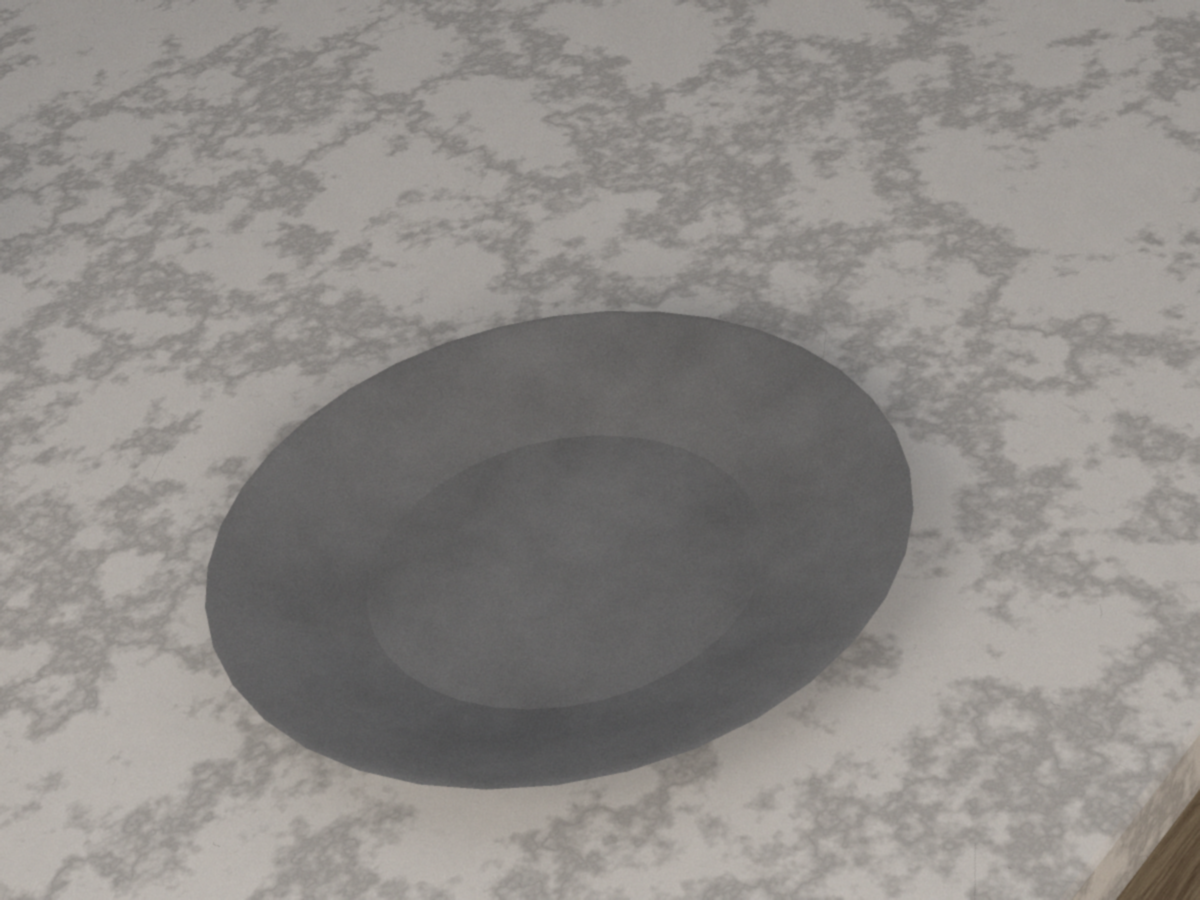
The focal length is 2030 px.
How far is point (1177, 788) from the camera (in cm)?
61.5
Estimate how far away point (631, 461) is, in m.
0.751
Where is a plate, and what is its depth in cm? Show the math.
Pixel: (559, 550)
Edges: (208, 620), (910, 479)
Apparent size = sqrt((910 - 208)^2 + (620 - 479)^2) = 716 px
Physical size ≈ 24.3 cm
Distance = focal length * physical size / apparent size = 2030 * 24.3 / 716 = 68.9 cm
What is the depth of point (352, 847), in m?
0.631
